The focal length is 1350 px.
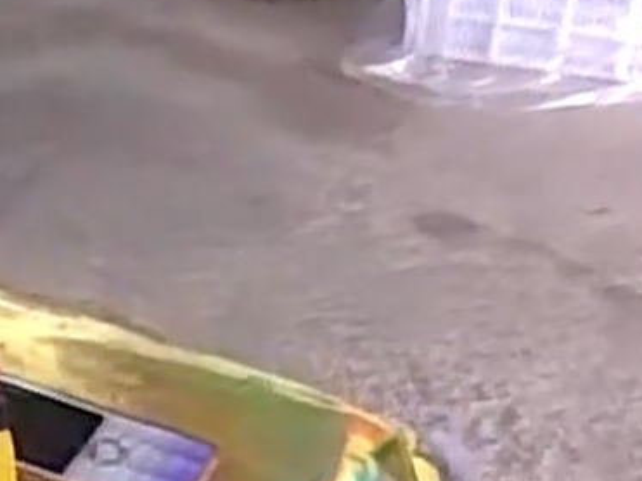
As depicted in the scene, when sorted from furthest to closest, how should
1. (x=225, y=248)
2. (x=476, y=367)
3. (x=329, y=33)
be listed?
1. (x=329, y=33)
2. (x=225, y=248)
3. (x=476, y=367)

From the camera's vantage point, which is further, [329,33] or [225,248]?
[329,33]

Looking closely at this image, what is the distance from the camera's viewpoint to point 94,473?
0.566 metres

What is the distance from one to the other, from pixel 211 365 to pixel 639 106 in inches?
68.14

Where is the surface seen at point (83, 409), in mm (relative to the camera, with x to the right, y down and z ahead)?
(-107, 76, 602)

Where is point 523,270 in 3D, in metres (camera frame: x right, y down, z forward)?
(0.272, 0.041, 1.853)

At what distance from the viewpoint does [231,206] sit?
1988 mm

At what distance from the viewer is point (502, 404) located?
5.080 feet

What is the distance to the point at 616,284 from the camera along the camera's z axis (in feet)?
5.944

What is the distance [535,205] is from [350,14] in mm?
632

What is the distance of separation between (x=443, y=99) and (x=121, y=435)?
1.734 metres

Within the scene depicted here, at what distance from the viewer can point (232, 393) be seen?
647mm

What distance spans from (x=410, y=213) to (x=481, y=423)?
433 mm

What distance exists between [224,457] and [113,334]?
0.317 ft

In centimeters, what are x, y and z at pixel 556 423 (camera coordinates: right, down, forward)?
(26.1, 20.3, 152.2)

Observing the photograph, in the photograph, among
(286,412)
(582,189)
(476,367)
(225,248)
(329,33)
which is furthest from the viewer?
(329,33)

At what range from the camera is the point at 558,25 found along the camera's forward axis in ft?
7.403

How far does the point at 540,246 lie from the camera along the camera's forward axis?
6.376 feet

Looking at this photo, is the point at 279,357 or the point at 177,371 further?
the point at 279,357

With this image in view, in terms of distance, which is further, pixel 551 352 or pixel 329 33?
pixel 329 33

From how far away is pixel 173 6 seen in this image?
245.2 centimetres

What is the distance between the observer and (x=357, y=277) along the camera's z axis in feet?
5.687

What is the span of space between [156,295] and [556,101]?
0.805 meters
